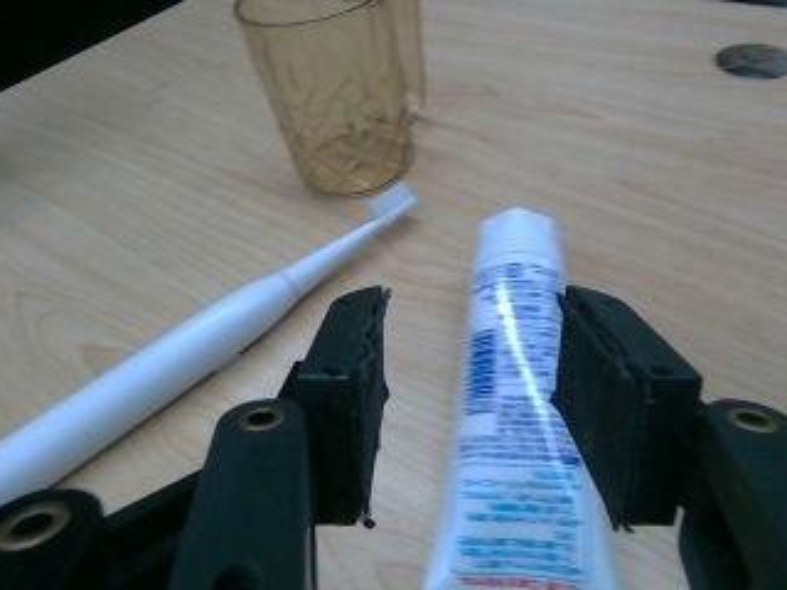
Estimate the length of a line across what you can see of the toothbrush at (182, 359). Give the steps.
True size ≈ 2.3 cm
Edge pixels: (166, 335), (196, 381)
Size in the image = √((196 - 166)² + (381 - 335)²) = 55 px
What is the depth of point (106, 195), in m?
0.34
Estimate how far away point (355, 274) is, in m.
0.27
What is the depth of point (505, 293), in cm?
20.0
